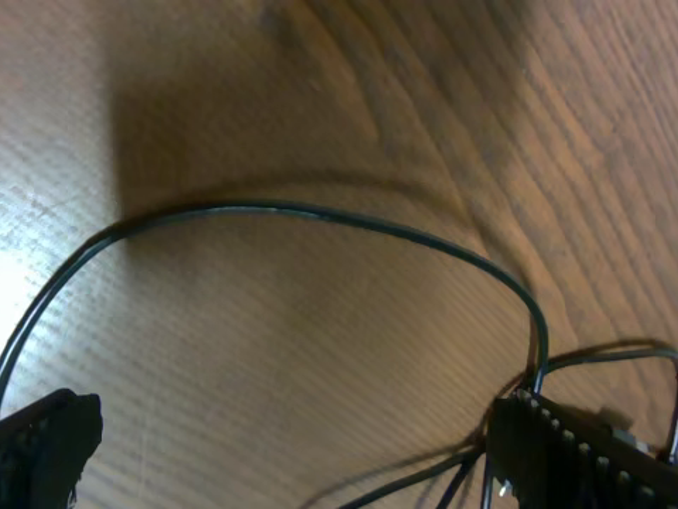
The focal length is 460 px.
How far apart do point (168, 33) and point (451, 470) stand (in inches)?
9.16

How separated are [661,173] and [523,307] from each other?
93 millimetres

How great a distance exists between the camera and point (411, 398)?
21.6 centimetres

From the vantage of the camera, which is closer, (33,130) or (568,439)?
(568,439)

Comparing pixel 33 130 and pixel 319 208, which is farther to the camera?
pixel 319 208

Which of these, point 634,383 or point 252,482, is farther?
point 634,383

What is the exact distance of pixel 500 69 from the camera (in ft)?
0.605

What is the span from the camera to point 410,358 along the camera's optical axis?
0.686ft

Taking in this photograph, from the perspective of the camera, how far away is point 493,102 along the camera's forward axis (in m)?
0.187

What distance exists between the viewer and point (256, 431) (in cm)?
19.0

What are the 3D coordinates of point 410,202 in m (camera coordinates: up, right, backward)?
(0.021, 0.028, -0.186)

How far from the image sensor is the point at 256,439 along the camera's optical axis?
0.191m

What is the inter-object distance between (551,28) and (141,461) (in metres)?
0.235

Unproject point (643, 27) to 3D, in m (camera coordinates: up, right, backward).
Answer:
(0.095, 0.127, -0.204)

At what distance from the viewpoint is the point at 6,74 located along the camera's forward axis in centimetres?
12.4

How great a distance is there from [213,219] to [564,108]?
15.3 cm

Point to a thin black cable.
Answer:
(264, 209)

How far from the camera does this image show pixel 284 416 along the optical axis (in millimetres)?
193
